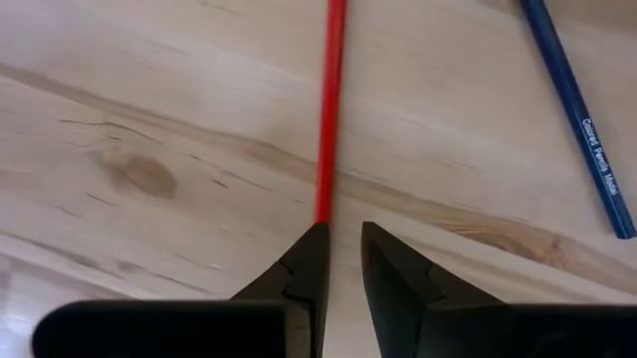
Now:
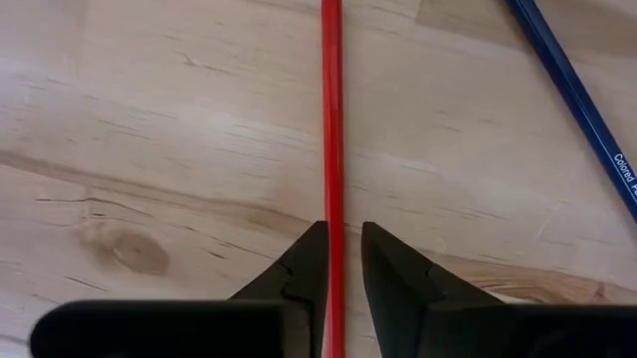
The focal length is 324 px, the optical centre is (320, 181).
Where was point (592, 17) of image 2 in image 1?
out of view
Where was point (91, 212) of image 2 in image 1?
[108, 135]
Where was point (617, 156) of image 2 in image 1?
[585, 121]
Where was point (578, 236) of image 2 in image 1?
[543, 191]
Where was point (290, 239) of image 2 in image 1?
[285, 174]
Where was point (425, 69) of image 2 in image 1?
[421, 24]
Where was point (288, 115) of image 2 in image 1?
[291, 59]
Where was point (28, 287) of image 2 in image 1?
[50, 200]
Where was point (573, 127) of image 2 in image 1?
[552, 91]
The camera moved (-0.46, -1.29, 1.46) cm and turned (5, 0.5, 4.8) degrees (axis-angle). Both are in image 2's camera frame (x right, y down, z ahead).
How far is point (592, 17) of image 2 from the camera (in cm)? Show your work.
Same point in image 1: out of view, so can't triangulate
Estimated depth ~ 11.6 cm
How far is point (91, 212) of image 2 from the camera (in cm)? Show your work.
Same point in image 1: (108, 135)
Lens distortion: small
Corrected for the turn = (108, 135) rotated by (-5, -0.5, -4.8) degrees = (103, 181)
Shift in y = 181 - 212 = -31 px
Pixels from centre = 181 - 181 = 0 px
Depth = (focal length * move down - pixels from centre * move ahead) / shift = (324 * (-1.29) - 0 * 1.46) / (-31) = (-417.96 - 0) / (-31) = -417.96 / (-31) = 13.5 cm
